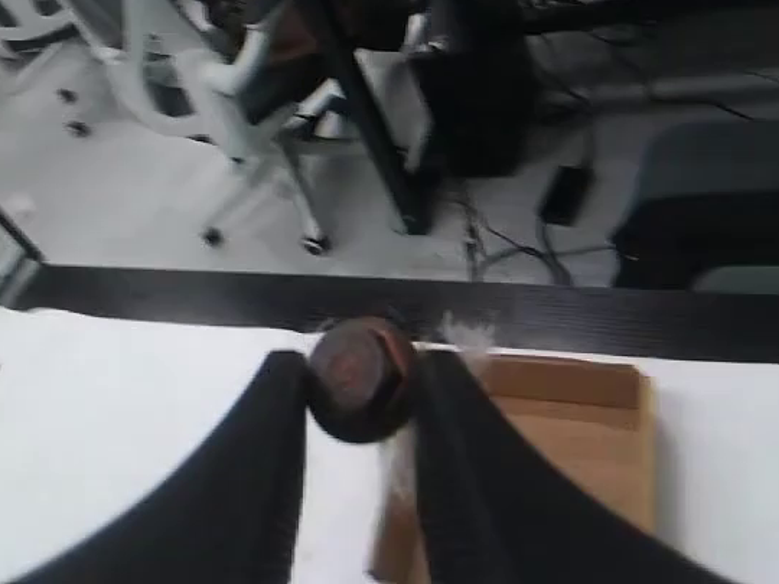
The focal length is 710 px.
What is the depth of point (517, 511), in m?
0.072
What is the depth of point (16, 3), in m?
2.448
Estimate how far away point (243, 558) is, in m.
0.063
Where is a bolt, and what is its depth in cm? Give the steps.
Position in the image: (359, 372)
Edges: (362, 317), (362, 443)
Apparent size = 443 − 317 = 126 px
True size ≈ 2.1 cm
Depth = focal length × true size / apparent size = 710 × 2.1 / 126 = 11.8 cm
